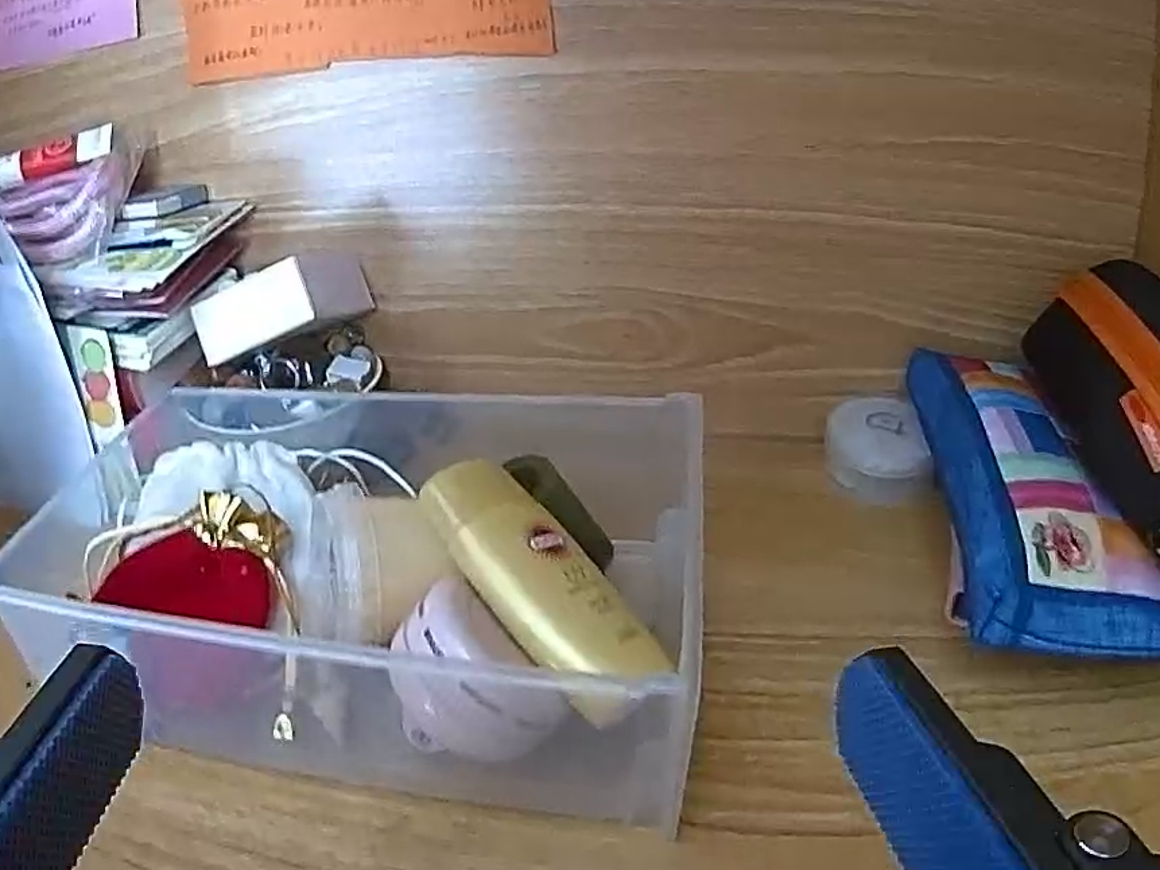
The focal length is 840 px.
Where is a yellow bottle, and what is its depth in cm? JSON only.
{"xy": [561, 609], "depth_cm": 25.7}
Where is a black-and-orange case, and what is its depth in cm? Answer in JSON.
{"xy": [1144, 389], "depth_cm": 24.6}
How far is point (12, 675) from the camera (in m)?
0.325
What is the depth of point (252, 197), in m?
0.458
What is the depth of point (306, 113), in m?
0.426
